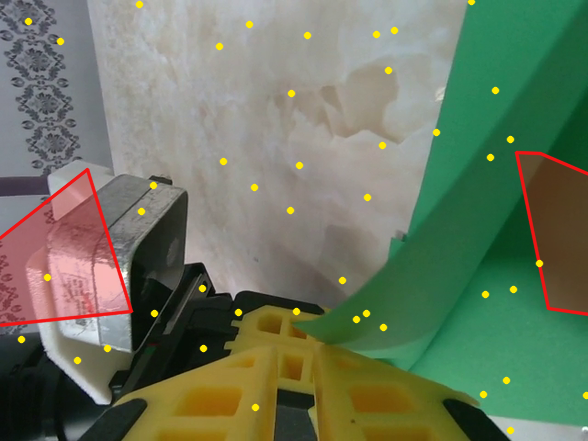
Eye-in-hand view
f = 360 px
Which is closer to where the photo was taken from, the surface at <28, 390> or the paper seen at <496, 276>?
The paper seen at <496, 276>.
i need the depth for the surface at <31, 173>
About 53.9 cm.
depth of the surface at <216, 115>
About 23.3 cm.
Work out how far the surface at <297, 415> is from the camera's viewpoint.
About 11.9 cm.
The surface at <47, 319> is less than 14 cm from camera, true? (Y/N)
Y.
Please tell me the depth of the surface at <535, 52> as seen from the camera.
About 8.6 cm.
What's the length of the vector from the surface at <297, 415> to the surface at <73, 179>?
About 11.2 cm.
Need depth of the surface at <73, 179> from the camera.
About 12.6 cm.
